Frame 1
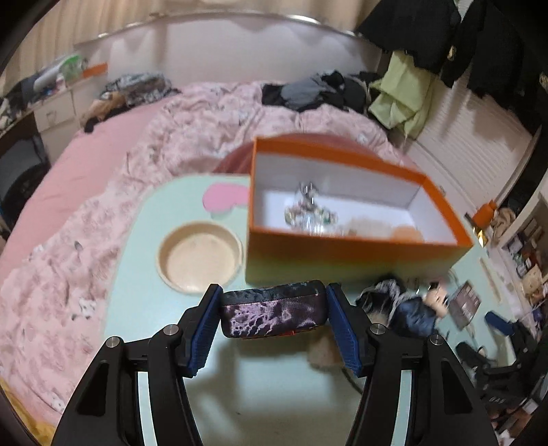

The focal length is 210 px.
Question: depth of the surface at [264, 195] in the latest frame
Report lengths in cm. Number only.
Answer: 23.8

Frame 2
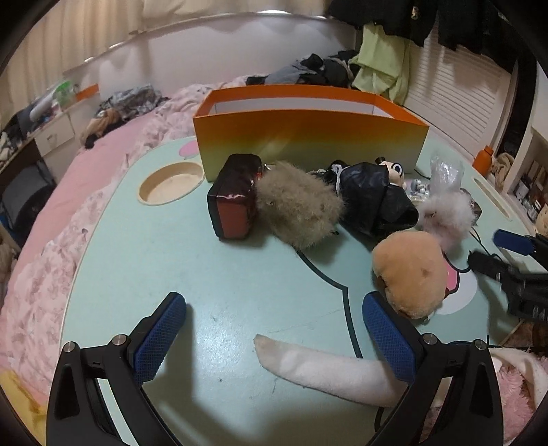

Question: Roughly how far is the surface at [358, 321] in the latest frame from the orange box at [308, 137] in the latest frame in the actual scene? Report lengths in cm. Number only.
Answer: 15.1

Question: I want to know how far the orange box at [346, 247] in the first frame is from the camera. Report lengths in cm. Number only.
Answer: 13.0

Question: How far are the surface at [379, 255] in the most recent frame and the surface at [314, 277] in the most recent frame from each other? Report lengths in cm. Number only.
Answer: 4.2

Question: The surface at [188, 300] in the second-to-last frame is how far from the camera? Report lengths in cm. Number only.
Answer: 15.3

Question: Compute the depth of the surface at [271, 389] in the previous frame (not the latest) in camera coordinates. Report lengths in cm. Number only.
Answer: 11.7

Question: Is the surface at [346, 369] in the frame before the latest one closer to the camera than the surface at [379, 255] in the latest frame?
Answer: nope

